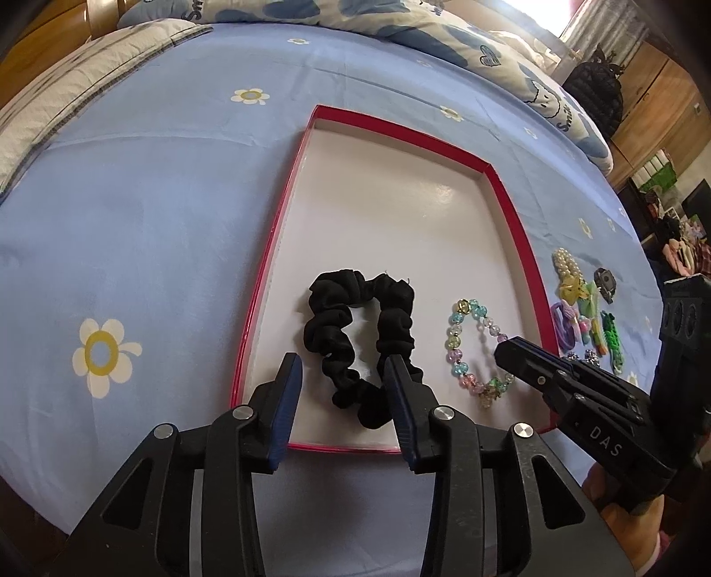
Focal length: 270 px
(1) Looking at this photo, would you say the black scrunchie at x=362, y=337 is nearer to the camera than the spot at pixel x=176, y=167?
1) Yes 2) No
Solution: 1
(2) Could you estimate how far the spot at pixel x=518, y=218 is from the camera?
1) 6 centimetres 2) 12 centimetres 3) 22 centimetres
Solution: 3
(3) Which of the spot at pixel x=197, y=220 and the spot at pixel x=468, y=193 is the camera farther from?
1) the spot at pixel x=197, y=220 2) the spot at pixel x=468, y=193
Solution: 2
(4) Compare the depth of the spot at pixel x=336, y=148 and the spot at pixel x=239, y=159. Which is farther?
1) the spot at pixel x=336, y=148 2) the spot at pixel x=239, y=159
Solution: 1
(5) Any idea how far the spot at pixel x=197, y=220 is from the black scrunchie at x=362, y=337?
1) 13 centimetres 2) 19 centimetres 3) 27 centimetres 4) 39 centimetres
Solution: 1
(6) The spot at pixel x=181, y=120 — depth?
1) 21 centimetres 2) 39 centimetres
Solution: 1
